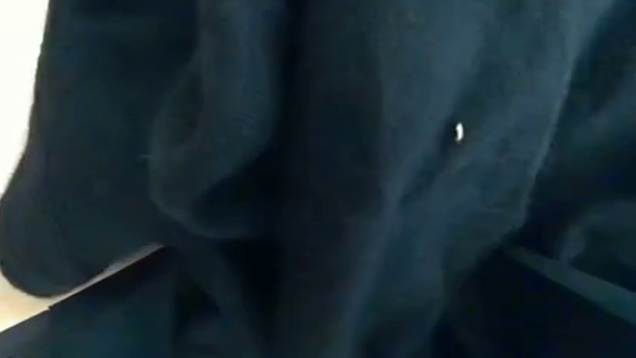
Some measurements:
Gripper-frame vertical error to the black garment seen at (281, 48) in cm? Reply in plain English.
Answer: Roughly 5.0 cm up.
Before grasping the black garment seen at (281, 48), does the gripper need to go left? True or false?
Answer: True
